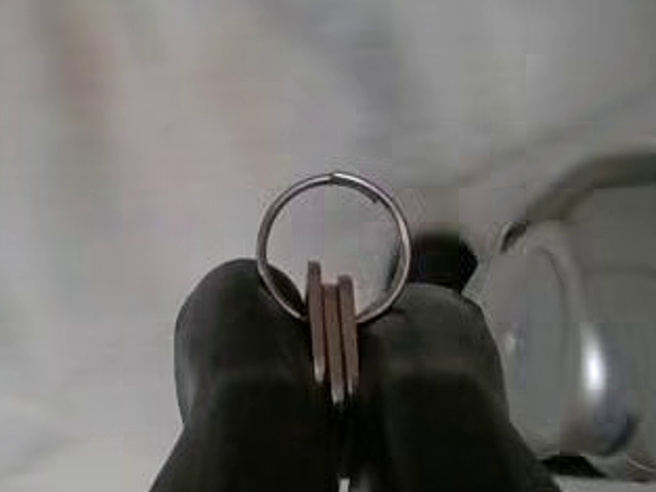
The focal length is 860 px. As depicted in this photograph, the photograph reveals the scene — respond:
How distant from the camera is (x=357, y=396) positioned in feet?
0.265

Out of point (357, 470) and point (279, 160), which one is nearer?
point (357, 470)

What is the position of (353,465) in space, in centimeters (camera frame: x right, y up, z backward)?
(0.2, -2.0, -7.6)

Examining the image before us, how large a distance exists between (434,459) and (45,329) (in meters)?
0.644

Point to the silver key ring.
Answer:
(334, 243)

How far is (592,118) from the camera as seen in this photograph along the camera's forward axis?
619mm

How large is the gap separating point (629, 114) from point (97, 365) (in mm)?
445

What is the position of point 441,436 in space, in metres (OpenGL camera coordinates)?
(0.009, -0.016, -0.068)

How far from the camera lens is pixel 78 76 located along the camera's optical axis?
619 millimetres

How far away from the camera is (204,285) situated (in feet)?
0.320

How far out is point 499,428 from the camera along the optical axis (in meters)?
0.070

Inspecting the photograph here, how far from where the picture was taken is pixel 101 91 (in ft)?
2.033

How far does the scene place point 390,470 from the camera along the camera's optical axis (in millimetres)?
66

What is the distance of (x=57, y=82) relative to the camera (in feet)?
2.034

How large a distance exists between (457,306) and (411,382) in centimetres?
2.1

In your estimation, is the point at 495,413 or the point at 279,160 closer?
the point at 495,413

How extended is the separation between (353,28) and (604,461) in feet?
1.375
